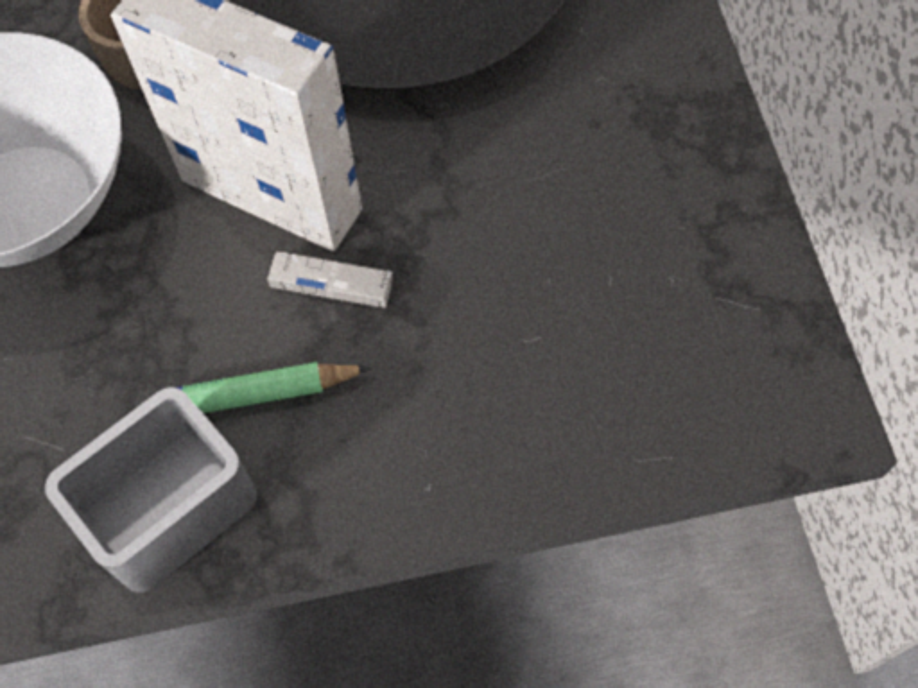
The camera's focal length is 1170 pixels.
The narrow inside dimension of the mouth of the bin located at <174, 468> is 48 mm.
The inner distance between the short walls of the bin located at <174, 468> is 69 mm.
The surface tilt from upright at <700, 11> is 90°.
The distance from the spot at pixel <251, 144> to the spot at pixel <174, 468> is 171 mm.
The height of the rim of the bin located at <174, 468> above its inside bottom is 45 mm.
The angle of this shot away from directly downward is 25°.
